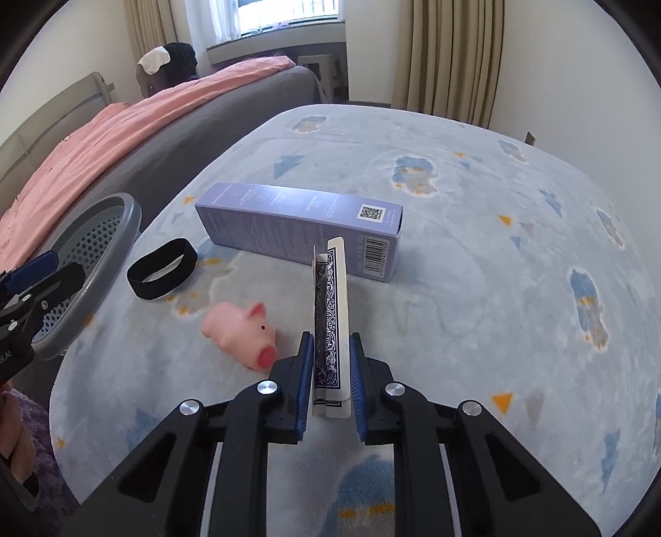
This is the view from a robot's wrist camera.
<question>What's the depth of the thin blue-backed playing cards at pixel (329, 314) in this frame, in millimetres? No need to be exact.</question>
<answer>125</answer>
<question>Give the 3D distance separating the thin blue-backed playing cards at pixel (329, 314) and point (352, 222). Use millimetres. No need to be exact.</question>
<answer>55</answer>
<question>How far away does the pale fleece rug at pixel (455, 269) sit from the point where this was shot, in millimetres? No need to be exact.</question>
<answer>172</answer>
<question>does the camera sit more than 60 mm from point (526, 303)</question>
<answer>Yes</answer>
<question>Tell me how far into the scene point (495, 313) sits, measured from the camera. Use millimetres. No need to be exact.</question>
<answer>148</answer>
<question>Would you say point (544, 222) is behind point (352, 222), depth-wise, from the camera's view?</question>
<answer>Yes</answer>
